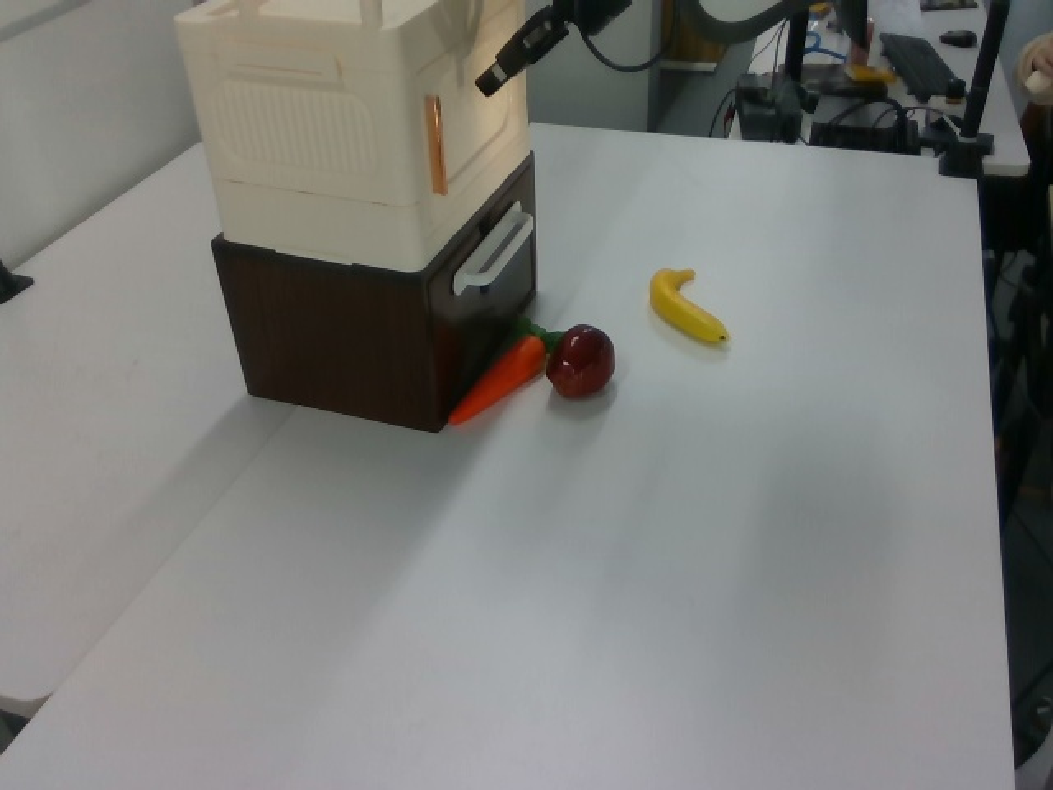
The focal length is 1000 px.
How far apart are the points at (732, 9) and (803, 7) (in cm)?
6.0
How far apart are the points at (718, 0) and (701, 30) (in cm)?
3.6
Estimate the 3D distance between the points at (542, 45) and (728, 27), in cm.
22.1
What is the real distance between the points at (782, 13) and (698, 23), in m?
0.070
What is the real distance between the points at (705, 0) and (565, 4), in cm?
17.7
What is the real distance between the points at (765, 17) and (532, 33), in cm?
24.1
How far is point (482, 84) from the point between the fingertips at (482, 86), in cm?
1.5
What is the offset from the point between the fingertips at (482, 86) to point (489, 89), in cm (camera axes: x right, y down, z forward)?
0.8, 0.8, -1.5
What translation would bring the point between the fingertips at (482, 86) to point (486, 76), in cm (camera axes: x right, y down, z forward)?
0.4, -0.4, -2.1
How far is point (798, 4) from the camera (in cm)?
82.7
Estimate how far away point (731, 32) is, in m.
0.847
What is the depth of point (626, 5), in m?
0.982
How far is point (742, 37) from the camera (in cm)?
85.3
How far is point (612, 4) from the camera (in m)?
0.960
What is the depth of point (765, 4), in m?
0.826
